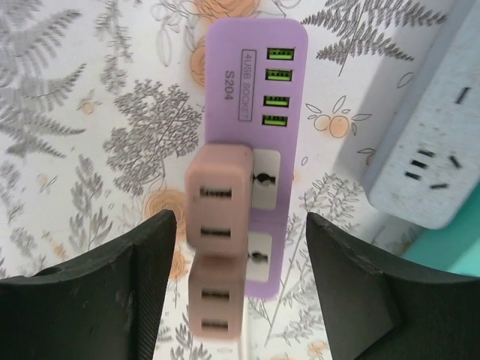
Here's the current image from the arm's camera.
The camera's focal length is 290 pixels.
Along the camera axes (x right, y down, z forward), how far is the pink plug adapter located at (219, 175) from the camera in each direction? Give signed values in millimeters.
=> [-7, -2, 114]
Can you work out the 3D position of the purple power strip relative to the camera? Please use x right, y down, z forward and give the numbers in millimeters.
=> [1, -64, 137]
